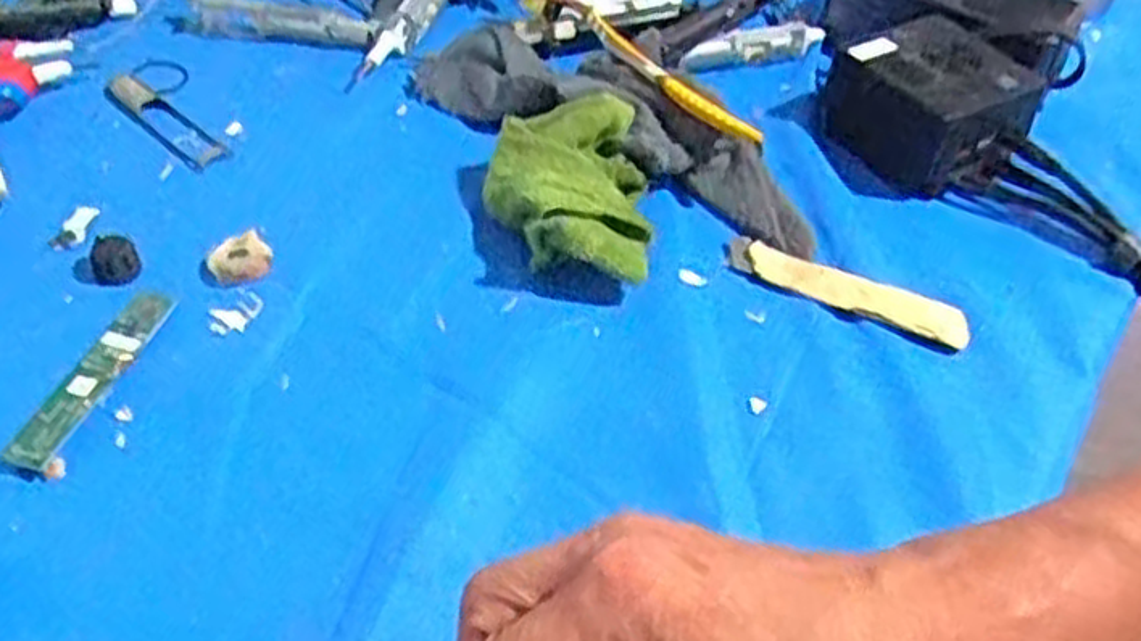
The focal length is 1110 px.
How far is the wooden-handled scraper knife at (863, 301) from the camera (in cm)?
48.6
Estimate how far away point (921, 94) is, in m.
0.536
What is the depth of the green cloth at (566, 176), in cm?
50.3
